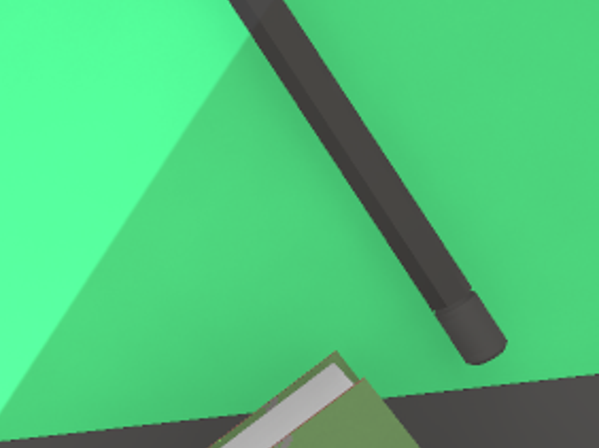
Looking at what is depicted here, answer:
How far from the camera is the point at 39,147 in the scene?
0.559 feet

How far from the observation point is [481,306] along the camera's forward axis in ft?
0.56

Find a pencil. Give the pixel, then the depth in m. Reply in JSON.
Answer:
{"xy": [315, 90], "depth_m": 0.168}

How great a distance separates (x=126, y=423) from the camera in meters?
0.17

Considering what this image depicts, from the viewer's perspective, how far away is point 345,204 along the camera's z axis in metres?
0.18
